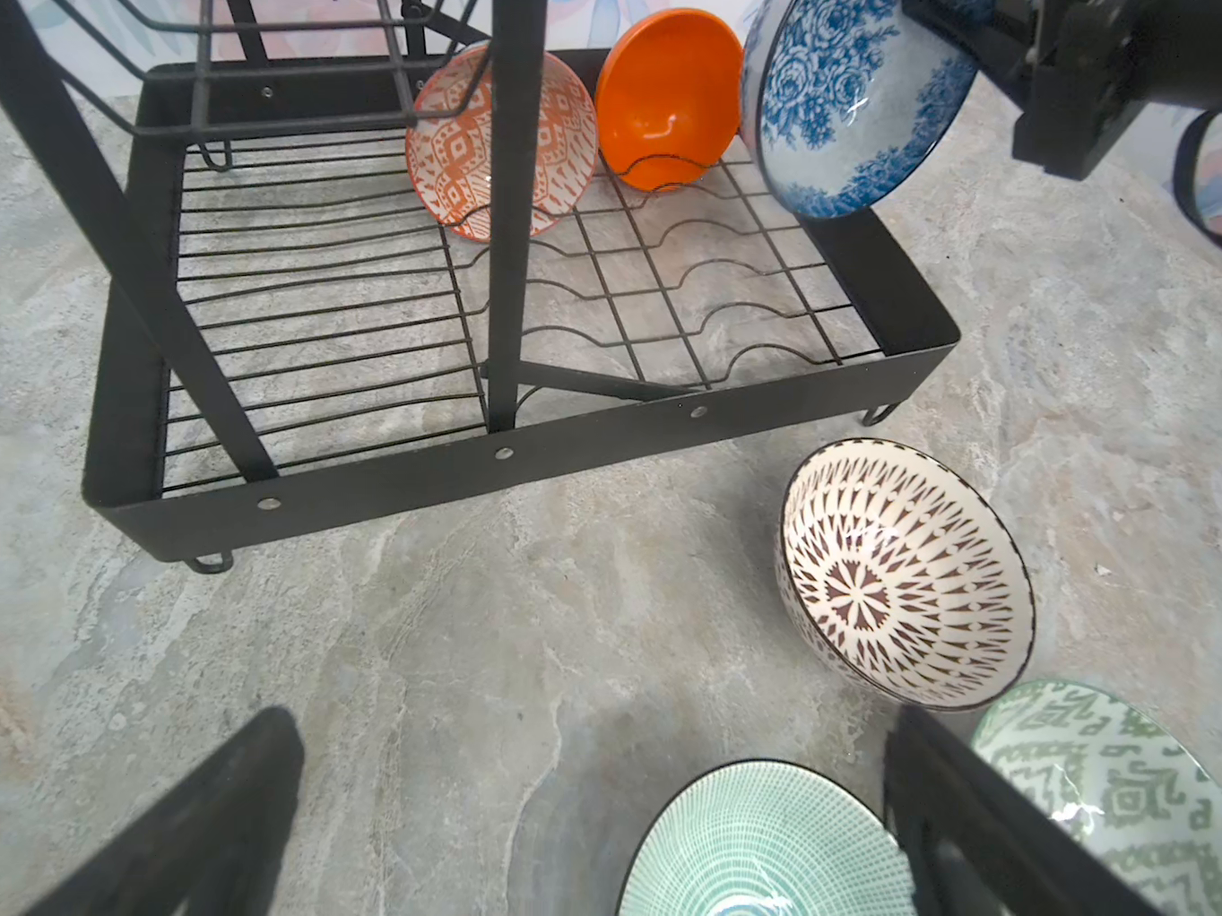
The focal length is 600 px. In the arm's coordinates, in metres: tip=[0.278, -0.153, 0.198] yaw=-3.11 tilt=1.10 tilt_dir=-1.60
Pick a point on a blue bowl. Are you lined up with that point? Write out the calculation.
Blue bowl: pixel (845, 65)
Spot straight below the gripper: (530, 819)
Offset right in the picture ≈ 0.132 m
Offset up in the picture ≈ 0.277 m
Picture right, in the arm's axes = (cos(yaw), sin(yaw)) = (cos(-3.11), sin(-3.11)) = (-1.000, -0.032)
Picture up, in the arm's axes = (-sin(yaw), cos(yaw)) = (0.032, -1.000)
Move = offset right × picture right + offset up × picture up = 0.132 × (-1.000, -0.032) + 0.277 × (0.032, -1.000) = (-0.123, -0.281) m
Goal = tip + move = (0.278, -0.153) + (-0.123, -0.281) = (0.155, -0.434) m
Length of the move = √((-0.123)² + (-0.281)²) = 0.307 m
Lined up (within 0.02 m)? 0.307 ≥ 0.02, so no
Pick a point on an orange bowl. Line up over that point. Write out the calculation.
Orange bowl: pixel (663, 99)
Spot straight below the gripper: (530, 819)
Offset right in the picture ≈ 0.072 m
Offset up in the picture ≈ 0.402 m
Picture right, in the arm's axes = (cos(yaw), sin(yaw)) = (cos(-3.11), sin(-3.11)) = (-1.000, -0.032)
Picture up, in the arm's axes = (-sin(yaw), cos(yaw)) = (0.032, -1.000)
Move = offset right × picture right + offset up × picture up = 0.072 × (-1.000, -0.032) + 0.402 × (0.032, -1.000) = (-0.059, -0.404) m
Goal = tip + move = (0.278, -0.153) + (-0.059, -0.404) = (0.219, -0.557) m
Length of the move = √((-0.059)² + (-0.404)²) = 0.408 m
Lined up already (within 0.02 m)? 0.408 ≥ 0.02, so no
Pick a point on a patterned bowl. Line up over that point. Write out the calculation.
Patterned bowl: pixel (459, 164)
Spot straight below the gripper: (530, 819)
Offset right in the picture ≈ -0.066 m
Offset up in the picture ≈ 0.333 m
Picture right, in the arm's axes = (cos(yaw), sin(yaw)) = (cos(-3.11), sin(-3.11)) = (-1.000, -0.032)
Picture up, in the arm's axes = (-sin(yaw), cos(yaw)) = (0.032, -1.000)
Move = offset right × picture right + offset up × picture up = -0.066 × (-1.000, -0.032) + 0.333 × (0.032, -1.000) = (0.077, -0.331) m
Goal = tip + move = (0.278, -0.153) + (0.077, -0.331) = (0.355, -0.484) m
Length of the move = √(0.077² + (-0.331)²) = 0.340 m
Lined up already (within 0.02 m)? 0.340 ≥ 0.02, so no
